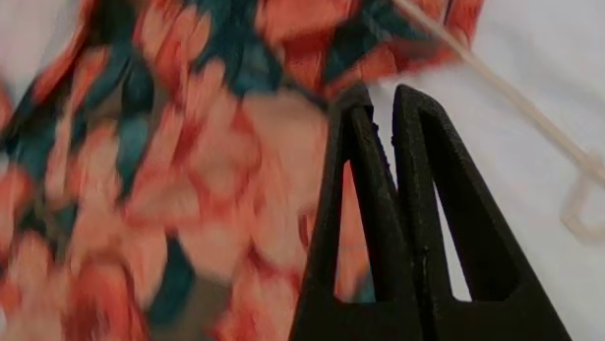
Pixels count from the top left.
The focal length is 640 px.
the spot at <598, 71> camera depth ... 28 cm
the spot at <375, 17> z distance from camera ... 31 cm
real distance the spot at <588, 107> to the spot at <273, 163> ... 16 cm
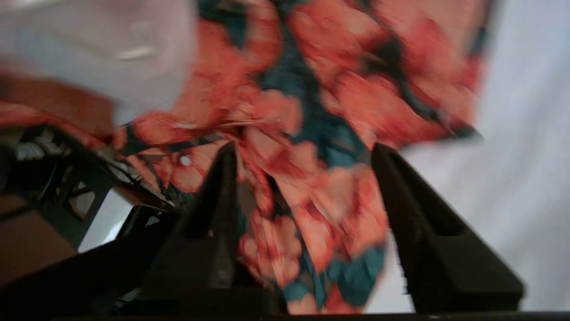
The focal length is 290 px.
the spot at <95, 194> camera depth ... 49 cm
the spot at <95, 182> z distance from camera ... 49 cm
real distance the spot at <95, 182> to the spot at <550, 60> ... 59 cm
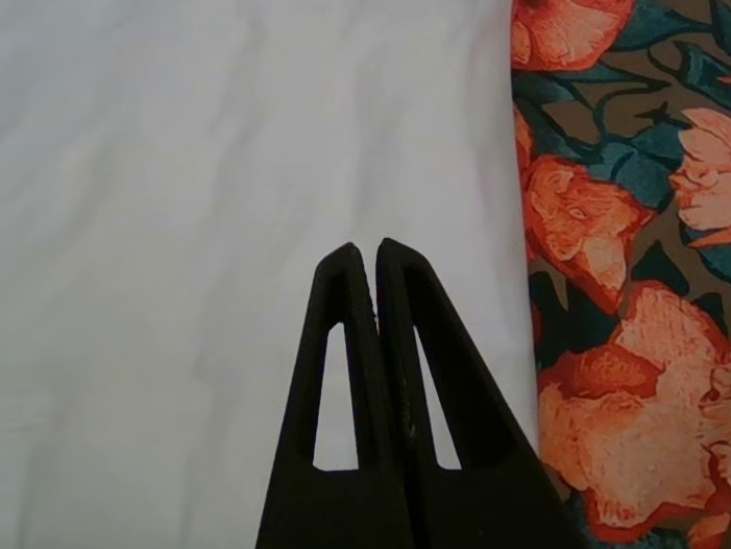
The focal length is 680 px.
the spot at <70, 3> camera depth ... 37 cm
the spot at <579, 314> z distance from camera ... 28 cm
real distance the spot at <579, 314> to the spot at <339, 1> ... 22 cm
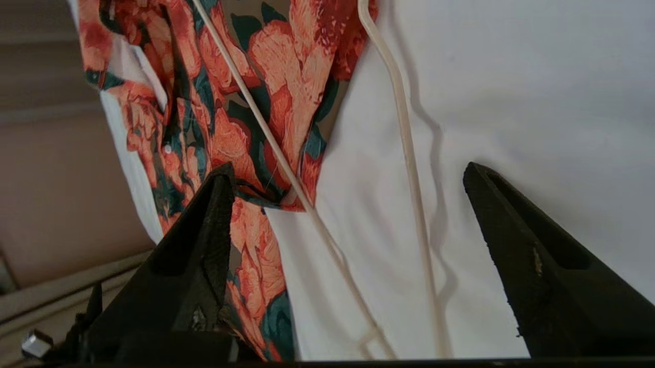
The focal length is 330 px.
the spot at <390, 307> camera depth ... 18 cm
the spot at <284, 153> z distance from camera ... 20 cm
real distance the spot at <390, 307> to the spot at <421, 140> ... 10 cm
